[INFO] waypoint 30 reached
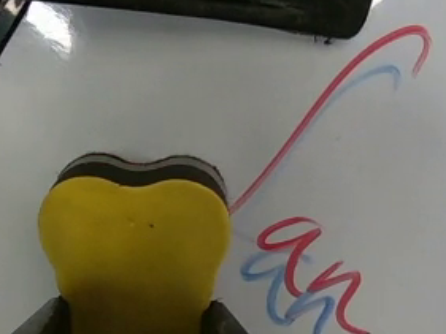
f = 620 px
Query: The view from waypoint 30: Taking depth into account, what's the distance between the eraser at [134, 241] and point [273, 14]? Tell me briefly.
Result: 0.052 m or so.
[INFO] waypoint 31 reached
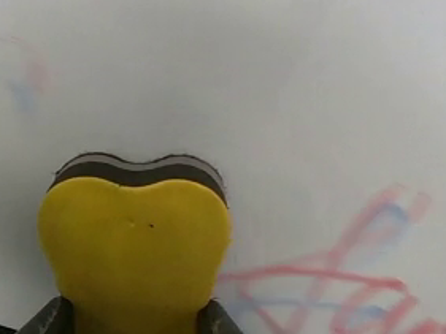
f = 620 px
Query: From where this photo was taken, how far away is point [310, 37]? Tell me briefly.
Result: Close to 0.143 m.
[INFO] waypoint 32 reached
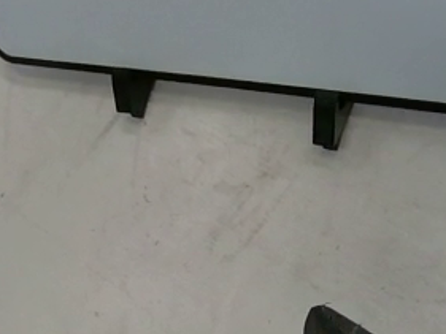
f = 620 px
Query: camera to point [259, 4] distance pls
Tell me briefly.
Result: About 0.367 m from the camera.
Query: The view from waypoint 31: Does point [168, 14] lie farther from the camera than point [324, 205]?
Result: No.
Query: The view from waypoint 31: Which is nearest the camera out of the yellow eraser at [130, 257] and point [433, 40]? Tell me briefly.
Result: Pretty sure it's the yellow eraser at [130, 257].
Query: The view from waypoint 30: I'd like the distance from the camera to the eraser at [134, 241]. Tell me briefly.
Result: Depth: 0.128 m.
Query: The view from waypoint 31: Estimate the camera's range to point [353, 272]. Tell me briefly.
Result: Roughly 0.167 m from the viewpoint.
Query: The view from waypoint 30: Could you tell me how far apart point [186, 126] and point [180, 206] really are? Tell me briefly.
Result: ~0.022 m
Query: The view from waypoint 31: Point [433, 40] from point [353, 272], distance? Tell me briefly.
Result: Just about 0.060 m.
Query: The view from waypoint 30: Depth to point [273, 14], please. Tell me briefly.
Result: It's roughly 0.121 m from the lens.
